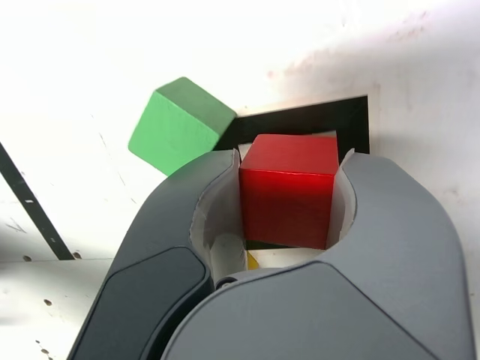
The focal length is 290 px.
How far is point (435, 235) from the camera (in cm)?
6.7
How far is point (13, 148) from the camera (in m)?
0.230
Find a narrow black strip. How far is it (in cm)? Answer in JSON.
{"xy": [54, 243], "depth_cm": 27.7}
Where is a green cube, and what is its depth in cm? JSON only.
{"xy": [184, 121], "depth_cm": 14.7}
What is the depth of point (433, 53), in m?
0.147
